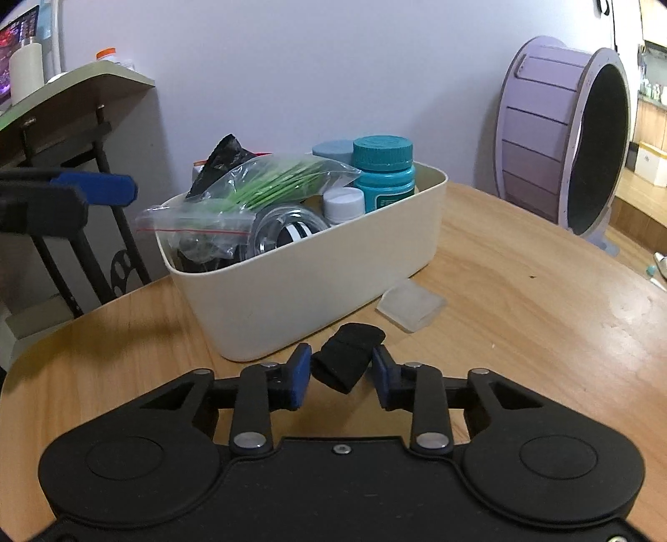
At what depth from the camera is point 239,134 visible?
66.0 centimetres

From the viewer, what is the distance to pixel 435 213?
202mm

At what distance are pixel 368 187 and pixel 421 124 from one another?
78.9cm

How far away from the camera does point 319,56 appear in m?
0.625

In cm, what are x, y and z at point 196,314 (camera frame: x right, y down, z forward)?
(-7.6, 2.0, 15.1)

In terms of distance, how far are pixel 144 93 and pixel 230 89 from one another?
203 mm

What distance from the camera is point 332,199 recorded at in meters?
0.205

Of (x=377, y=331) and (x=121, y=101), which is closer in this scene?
(x=377, y=331)

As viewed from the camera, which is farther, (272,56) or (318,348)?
(272,56)

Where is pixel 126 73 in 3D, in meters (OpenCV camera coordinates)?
(-0.253, -0.240, 0.241)

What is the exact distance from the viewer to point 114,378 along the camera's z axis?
16.3 centimetres

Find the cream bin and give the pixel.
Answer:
(317,292)

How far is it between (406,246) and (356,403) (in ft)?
0.337

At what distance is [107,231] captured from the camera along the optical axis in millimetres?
612

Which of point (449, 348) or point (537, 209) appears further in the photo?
point (537, 209)

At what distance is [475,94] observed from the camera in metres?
0.864

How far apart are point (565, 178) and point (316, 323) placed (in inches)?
34.81

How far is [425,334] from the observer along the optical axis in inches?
7.31
